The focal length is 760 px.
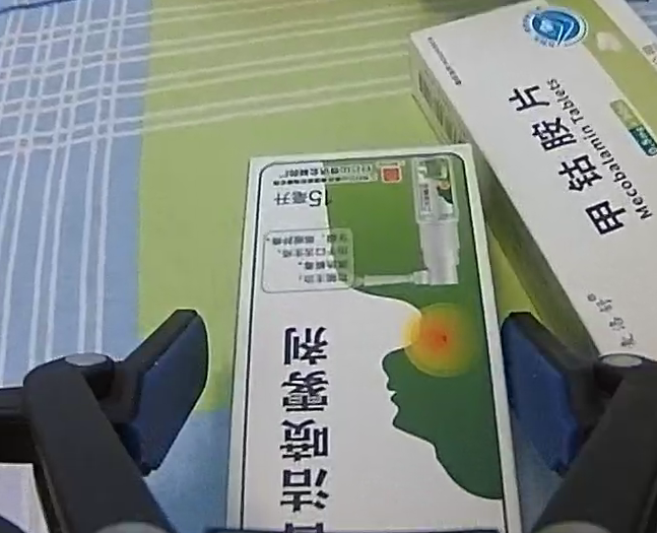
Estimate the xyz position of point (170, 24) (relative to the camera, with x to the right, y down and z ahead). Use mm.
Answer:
(-58, -86, 259)

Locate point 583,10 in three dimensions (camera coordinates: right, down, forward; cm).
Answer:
(7.8, -7.6, 21.2)

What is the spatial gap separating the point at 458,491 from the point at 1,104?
0.204 meters

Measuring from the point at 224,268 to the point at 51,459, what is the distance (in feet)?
0.425

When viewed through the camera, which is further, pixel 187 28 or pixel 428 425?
pixel 187 28

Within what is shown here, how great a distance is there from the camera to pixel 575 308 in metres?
0.161

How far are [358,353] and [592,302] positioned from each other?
2.13 inches

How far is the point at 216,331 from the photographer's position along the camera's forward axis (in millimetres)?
196

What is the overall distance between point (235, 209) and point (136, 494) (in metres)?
0.149

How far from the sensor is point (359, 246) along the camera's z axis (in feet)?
0.548

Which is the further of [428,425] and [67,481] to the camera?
[428,425]

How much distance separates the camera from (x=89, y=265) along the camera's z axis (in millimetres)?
210

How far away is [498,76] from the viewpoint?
200 millimetres

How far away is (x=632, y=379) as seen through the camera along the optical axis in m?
0.097

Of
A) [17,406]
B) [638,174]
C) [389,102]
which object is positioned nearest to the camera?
[17,406]

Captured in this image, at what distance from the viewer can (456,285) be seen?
0.521ft

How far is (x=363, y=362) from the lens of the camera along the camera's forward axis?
149 mm

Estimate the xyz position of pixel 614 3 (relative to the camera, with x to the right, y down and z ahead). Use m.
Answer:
(0.089, -0.079, 0.213)

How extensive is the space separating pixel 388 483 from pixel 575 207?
83 mm

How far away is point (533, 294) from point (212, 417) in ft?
0.276

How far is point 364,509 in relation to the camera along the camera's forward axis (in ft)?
0.431

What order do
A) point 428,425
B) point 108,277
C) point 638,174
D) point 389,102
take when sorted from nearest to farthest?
point 428,425, point 638,174, point 108,277, point 389,102
